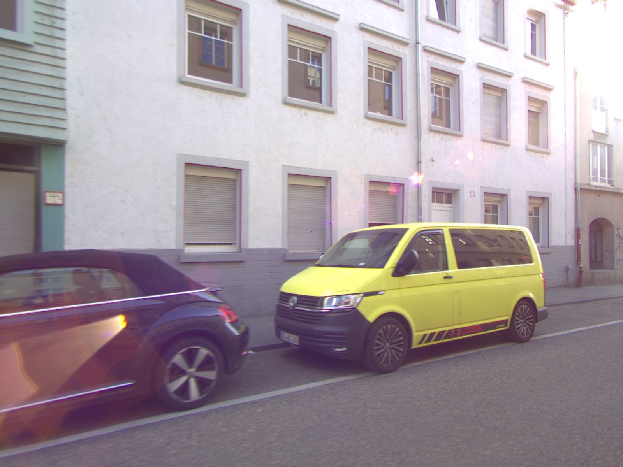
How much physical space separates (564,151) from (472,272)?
10.9 metres

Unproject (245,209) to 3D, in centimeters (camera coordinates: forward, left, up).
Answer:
(757, 132, 45)

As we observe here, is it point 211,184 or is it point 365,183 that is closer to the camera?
point 211,184

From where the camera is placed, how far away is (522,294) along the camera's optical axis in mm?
6666

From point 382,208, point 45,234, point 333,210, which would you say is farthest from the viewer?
point 382,208

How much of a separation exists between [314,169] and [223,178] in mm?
2059

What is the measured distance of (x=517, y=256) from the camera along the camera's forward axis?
260 inches

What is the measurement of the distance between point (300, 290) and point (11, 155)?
24.8ft

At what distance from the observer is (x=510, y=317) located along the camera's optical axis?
6244mm

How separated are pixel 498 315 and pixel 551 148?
9.90 m

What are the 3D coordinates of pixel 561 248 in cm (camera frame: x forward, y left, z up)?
(1371, -866, -49)

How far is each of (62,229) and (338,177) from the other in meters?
5.54

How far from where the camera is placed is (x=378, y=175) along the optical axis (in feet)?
30.9

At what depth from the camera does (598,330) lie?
703cm

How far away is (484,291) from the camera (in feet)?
19.3

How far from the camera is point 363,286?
15.4ft

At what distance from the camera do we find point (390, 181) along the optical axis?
32.0ft

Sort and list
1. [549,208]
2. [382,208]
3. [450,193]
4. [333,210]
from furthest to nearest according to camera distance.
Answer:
[549,208] → [450,193] → [382,208] → [333,210]

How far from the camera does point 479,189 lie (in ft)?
37.7

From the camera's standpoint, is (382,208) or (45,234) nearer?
(45,234)

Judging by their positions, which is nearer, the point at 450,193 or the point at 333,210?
the point at 333,210

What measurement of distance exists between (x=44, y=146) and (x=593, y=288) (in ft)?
51.2

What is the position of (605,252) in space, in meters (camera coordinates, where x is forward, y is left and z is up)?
(15.50, -11.46, -0.73)
